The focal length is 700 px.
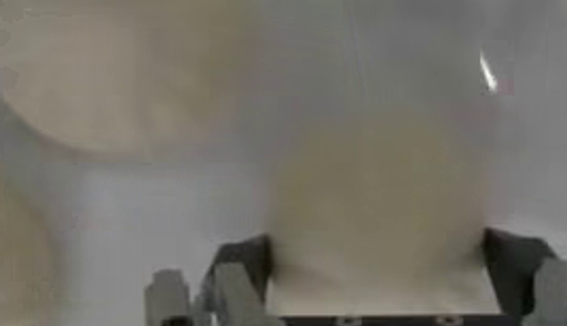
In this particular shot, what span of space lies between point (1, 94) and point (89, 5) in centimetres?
3.8

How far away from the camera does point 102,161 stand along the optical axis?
22.7 centimetres

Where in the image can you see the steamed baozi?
[377,195]

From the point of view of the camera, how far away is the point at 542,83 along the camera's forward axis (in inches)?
9.15

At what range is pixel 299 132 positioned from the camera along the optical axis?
233mm

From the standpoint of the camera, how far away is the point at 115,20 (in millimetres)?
220

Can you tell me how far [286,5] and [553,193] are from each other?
0.11 meters

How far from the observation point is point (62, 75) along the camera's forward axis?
0.22 m

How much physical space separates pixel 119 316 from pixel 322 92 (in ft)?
0.32

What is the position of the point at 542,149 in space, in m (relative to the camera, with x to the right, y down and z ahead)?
(0.091, -0.005, 0.238)

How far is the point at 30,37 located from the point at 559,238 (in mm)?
189

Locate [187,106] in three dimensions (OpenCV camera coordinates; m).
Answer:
(-0.030, -0.018, 0.228)

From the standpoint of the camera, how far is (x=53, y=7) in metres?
0.22

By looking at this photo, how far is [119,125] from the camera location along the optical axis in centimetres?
22.5

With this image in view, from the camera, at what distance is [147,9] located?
221 mm
